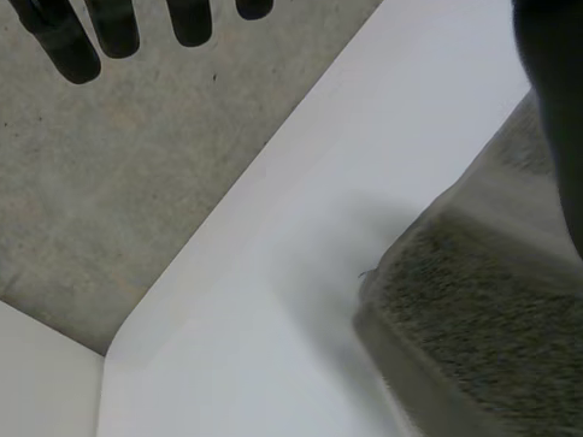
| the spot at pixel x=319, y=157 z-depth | 44.4 centimeters. |
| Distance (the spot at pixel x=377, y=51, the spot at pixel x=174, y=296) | 33.9 centimeters. |
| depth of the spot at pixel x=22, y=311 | 55.6 centimeters. |
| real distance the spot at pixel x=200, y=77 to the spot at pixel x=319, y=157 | 19.6 centimeters. |
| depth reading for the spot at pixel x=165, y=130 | 54.6 centimeters. |
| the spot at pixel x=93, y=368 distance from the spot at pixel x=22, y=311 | 11.5 centimeters. |
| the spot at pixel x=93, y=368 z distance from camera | 53.9 centimeters. |
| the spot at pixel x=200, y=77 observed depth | 54.1 centimeters. |
